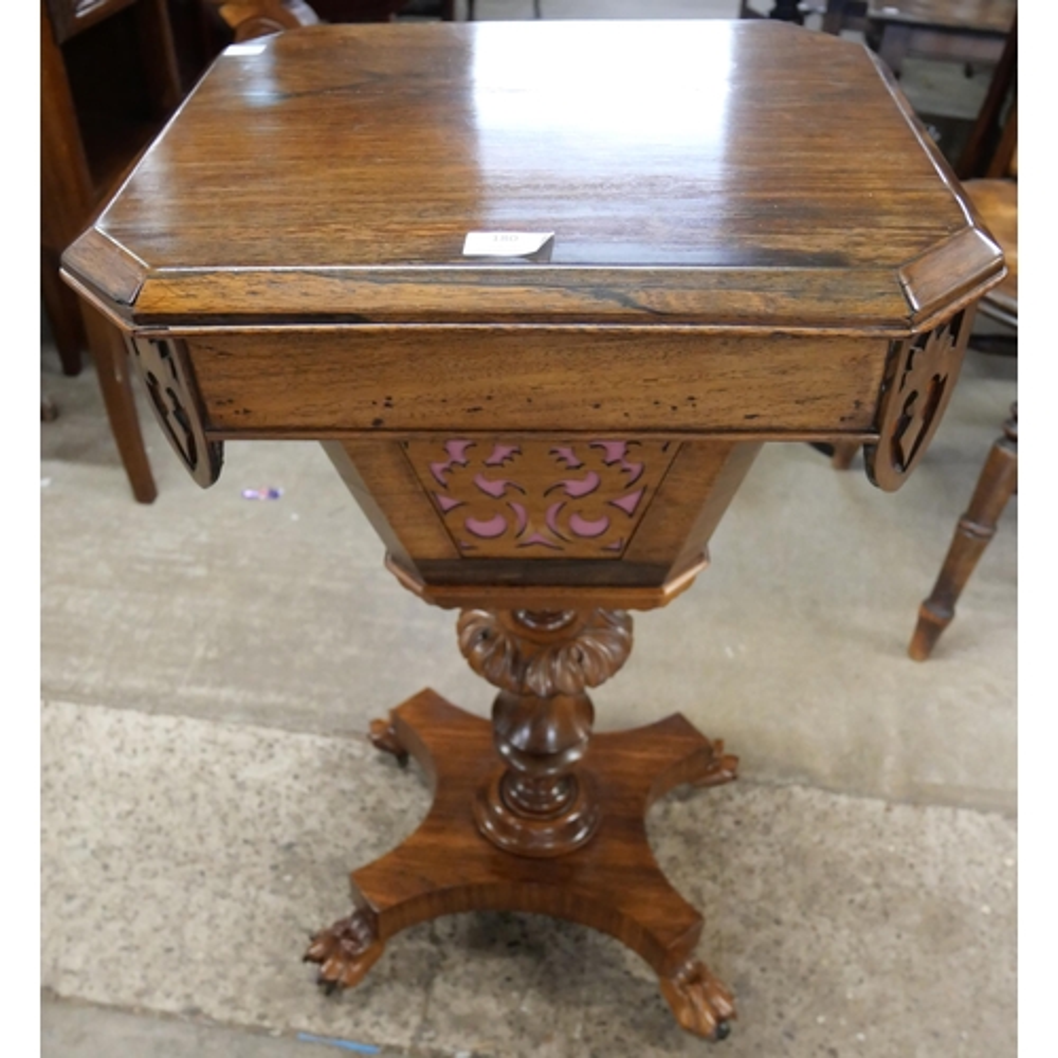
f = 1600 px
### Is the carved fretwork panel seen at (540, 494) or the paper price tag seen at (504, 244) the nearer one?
the paper price tag

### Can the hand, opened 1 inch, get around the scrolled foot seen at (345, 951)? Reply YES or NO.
NO

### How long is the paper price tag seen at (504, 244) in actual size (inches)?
~2.0 inches

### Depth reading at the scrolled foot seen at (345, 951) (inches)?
~53.8 inches

